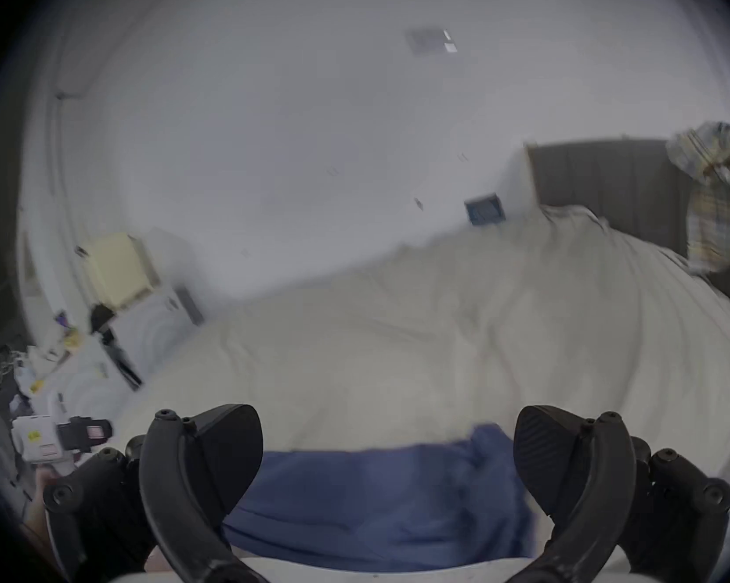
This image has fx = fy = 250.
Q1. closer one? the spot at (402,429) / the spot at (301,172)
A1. spot at (402,429)

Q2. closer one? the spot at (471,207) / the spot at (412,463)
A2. spot at (412,463)

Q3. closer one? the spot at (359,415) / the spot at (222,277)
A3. spot at (359,415)

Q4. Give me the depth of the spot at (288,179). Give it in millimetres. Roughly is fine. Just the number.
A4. 1140

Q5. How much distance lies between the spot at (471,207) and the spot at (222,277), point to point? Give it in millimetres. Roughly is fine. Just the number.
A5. 1487

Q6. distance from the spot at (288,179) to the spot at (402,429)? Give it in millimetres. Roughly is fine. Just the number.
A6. 1193

